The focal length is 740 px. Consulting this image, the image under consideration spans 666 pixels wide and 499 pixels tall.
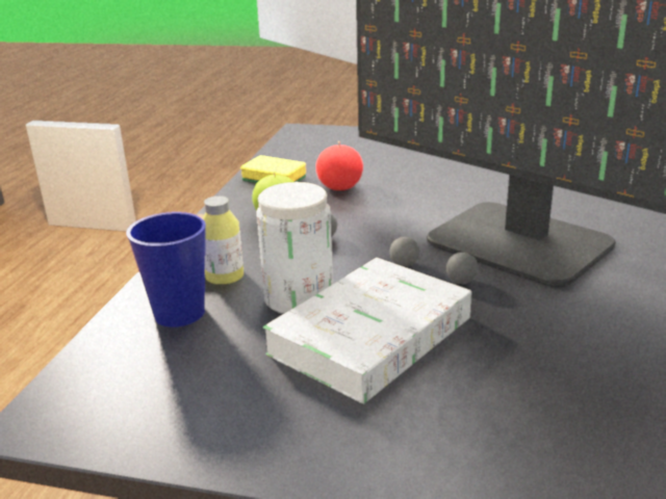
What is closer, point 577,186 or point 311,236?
point 311,236

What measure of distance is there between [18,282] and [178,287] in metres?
1.77

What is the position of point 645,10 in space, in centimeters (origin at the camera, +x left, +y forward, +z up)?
(-34.1, 80.3, 26.1)

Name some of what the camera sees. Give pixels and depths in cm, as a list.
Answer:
- ball (404, 252): 95.6 cm
- sponge (271, 164): 127.1 cm
- book (367, 327): 78.6 cm
- bottle (222, 242): 92.9 cm

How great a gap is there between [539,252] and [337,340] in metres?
0.36

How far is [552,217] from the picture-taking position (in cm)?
110.2

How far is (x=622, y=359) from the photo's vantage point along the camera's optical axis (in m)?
0.78

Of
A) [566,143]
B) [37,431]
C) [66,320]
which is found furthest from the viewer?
[66,320]

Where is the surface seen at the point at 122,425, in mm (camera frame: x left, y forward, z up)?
(204, 713, -171)

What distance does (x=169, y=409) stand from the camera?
0.73 metres

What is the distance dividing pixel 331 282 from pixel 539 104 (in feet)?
1.14

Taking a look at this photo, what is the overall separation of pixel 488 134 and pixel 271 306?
380 millimetres

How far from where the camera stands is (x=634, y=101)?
0.85 m

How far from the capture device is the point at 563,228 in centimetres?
104.6

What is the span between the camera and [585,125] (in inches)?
35.33

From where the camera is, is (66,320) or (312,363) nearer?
(312,363)

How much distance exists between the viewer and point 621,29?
0.83 m

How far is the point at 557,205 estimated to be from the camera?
1142 millimetres
